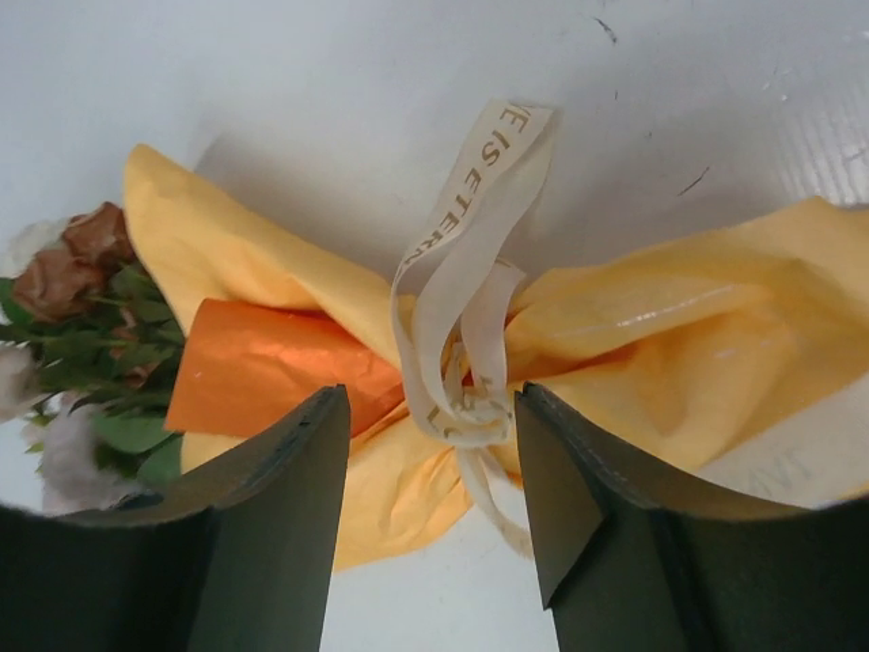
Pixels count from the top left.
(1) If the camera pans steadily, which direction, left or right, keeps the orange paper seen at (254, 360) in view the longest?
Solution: left
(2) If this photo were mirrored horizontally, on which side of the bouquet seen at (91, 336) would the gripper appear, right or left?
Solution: left
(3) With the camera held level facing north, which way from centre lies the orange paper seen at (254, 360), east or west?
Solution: west
